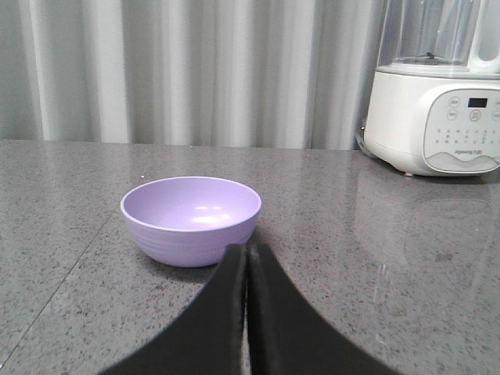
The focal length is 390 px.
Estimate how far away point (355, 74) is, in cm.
79.6
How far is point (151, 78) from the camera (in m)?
0.80
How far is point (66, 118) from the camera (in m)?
0.81
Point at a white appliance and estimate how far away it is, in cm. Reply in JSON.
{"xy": [433, 125], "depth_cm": 59.5}
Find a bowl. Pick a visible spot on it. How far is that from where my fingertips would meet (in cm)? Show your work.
Where the fingertips would meet: at (250, 272), depth ≈ 12.0 cm
Bowl: at (183, 220), depth ≈ 42.2 cm
Ahead = object depth - fingertip depth = 42.2 - 12.0 = 30.2 cm
Right of the fingertips ≈ -7.3 cm
Down from the fingertips ≈ 1.9 cm
Total distance = √(ahead² + right² + down²) = √(30.2² + (-7.3)² + 1.9²) = 31.1 cm
